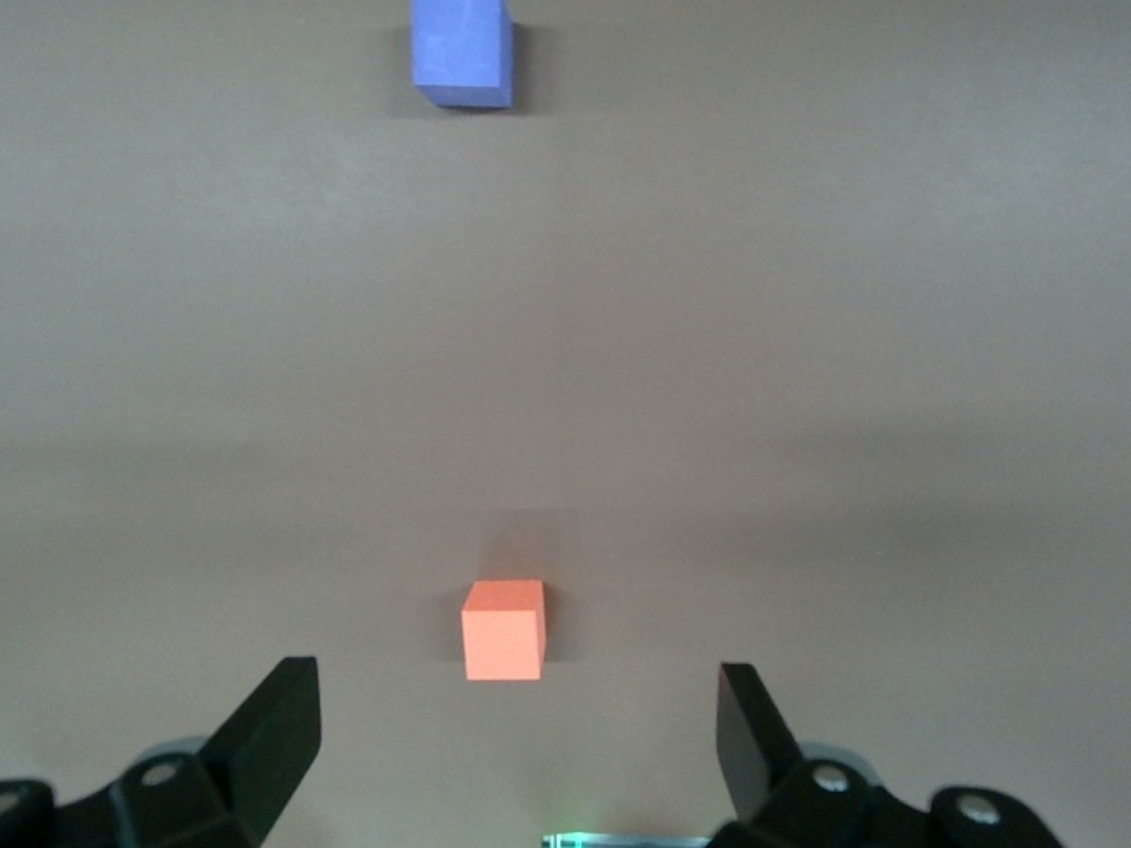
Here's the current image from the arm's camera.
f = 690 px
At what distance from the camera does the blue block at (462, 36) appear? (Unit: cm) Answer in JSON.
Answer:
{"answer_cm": 45.0}
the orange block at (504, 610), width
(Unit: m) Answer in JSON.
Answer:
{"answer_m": 0.066}
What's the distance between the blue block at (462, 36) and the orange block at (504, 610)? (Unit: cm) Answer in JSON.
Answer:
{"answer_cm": 42.0}
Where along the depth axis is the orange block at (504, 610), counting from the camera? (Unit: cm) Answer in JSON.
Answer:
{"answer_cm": 55.0}
